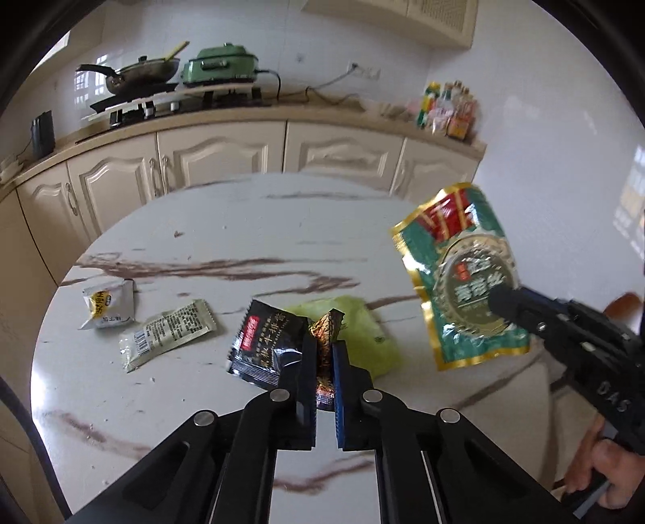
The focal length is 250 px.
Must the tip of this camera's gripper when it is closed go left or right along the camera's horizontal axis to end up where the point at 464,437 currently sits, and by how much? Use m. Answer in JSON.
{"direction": "right", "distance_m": 0.038}

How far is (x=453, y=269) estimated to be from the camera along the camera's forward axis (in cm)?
13.6

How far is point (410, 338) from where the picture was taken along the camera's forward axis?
188 mm

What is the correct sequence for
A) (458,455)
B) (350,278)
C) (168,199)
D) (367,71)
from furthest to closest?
(367,71) > (168,199) > (350,278) > (458,455)

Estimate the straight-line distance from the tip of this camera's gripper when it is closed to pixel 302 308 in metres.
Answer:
0.064

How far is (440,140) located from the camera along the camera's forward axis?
75.0cm

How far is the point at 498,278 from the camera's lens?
0.117 metres

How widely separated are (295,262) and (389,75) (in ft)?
4.334

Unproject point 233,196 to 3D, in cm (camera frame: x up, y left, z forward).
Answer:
(11.8, 12.3, 32.4)

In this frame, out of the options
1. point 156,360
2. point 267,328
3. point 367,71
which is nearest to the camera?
point 267,328

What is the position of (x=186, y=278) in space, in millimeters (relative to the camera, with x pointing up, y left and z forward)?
(4, 119, 202)

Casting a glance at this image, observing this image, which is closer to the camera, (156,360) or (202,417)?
(202,417)

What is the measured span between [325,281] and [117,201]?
0.872m

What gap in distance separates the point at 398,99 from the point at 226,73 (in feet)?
3.023

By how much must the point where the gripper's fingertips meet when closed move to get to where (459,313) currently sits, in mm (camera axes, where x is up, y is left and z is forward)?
(17, -80, 4)

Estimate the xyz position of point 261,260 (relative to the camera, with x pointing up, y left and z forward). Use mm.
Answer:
(21, 56, 232)

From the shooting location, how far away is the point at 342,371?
8.6cm

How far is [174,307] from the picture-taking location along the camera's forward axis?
177 mm

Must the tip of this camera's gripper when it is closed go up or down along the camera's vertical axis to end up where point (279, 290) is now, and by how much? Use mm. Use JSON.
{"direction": "up", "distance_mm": 29}

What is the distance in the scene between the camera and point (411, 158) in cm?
78.6

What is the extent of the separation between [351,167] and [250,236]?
63.6 cm

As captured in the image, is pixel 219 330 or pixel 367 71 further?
pixel 367 71

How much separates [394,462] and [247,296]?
17.2cm

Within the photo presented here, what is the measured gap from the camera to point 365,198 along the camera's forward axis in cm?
37.0

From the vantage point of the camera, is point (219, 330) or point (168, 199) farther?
point (168, 199)

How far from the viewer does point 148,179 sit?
637 millimetres

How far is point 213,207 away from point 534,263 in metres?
0.985
